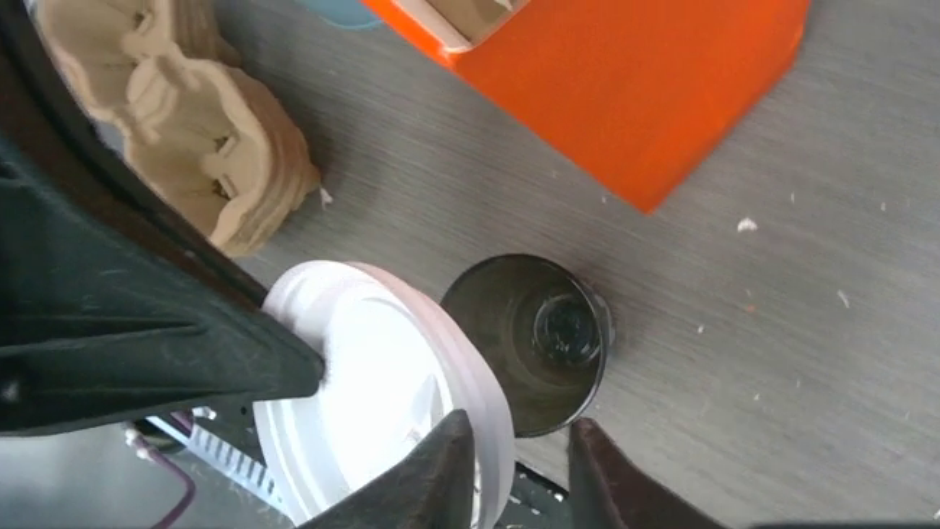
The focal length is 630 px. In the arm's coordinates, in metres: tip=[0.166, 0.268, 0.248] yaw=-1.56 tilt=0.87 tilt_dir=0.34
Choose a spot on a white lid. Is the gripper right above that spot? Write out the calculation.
White lid: pixel (406, 375)
Spot straight below the gripper: (665, 360)
Offset right in the image ~ -0.034 m
Offset up in the image ~ 0.011 m, ignoring height (the point only appears below the landing spot because of the viewpoint)
Image right, in the arm's axes = (cos(yaw), sin(yaw)) = (cos(-1.56), sin(-1.56)) = (0.011, -1.000)
Image up, in the arm's axes = (-sin(yaw), cos(yaw)) = (1.000, 0.011)
Move = offset right * image right + offset up * image up = -0.034 * (0.011, -1.000) + 0.011 * (1.000, 0.011) = (0.011, 0.034) m
Target = tip + move = (0.166, 0.268) + (0.011, 0.034) = (0.177, 0.302) m
Length of the move = sqrt(0.011**2 + 0.034**2) = 0.036 m
Lined up (within 0.02 m)? 0.036 >= 0.02, so no
